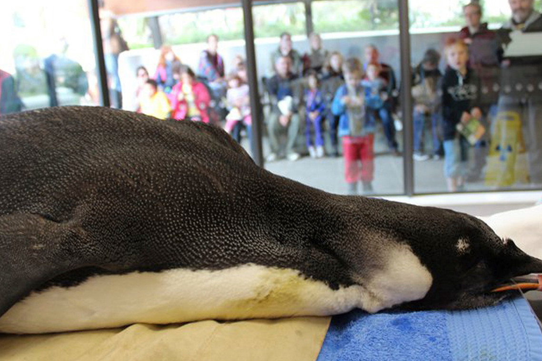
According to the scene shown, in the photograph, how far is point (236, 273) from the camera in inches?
26.6

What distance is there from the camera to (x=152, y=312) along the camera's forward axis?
67 centimetres

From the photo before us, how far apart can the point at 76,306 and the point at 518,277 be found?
591 mm

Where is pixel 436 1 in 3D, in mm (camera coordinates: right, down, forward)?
(1017, -1101, 3399)

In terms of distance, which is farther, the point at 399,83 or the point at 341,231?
the point at 399,83

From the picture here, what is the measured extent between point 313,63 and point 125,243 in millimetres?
3136

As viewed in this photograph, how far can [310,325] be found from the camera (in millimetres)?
714

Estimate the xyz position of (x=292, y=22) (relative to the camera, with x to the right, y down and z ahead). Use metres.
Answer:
(0.14, -1.02, 3.59)

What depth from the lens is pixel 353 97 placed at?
3.60 metres

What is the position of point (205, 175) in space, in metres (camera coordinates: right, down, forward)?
(-0.08, -0.01, 0.70)

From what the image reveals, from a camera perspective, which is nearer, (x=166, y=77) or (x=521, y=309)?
(x=521, y=309)

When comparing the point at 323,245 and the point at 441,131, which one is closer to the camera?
the point at 323,245

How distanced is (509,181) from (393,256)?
125 inches

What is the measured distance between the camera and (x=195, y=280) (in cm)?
67

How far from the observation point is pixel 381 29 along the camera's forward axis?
3494 mm

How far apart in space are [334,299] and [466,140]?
3.11 meters

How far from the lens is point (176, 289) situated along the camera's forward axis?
665 mm

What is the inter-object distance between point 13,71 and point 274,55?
1830 mm

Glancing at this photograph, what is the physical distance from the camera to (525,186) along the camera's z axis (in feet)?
11.7

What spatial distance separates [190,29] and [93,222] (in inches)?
129

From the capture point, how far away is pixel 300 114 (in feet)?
12.2
